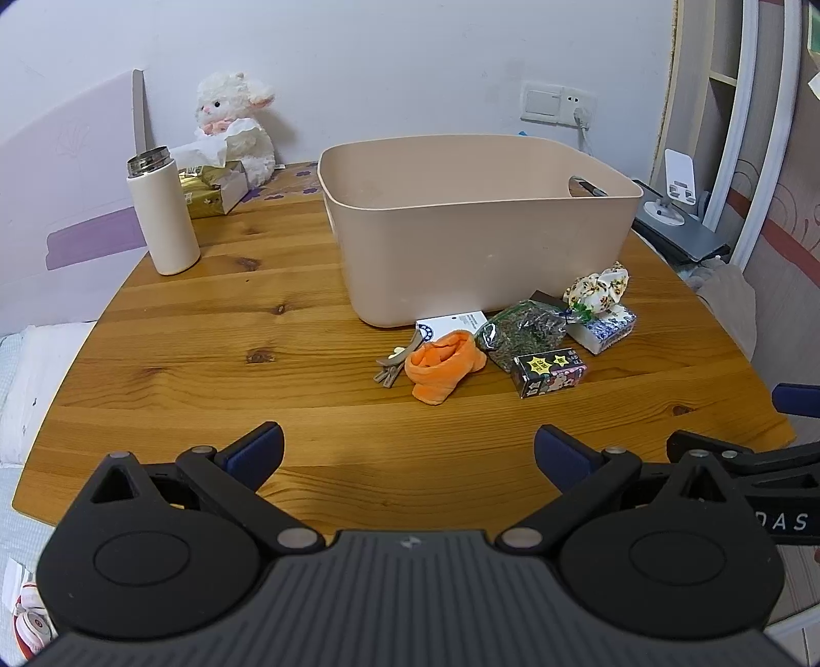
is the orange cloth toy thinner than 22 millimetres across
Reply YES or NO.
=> NO
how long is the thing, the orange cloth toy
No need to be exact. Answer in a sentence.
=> The longest measurement of the orange cloth toy is around 58 millimetres.
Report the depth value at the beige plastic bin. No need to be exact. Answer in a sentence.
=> In camera coordinates, the beige plastic bin has a depth of 256 millimetres.
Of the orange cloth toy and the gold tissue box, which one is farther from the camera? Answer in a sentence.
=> As for the gold tissue box and the orange cloth toy, the farther away is the gold tissue box.
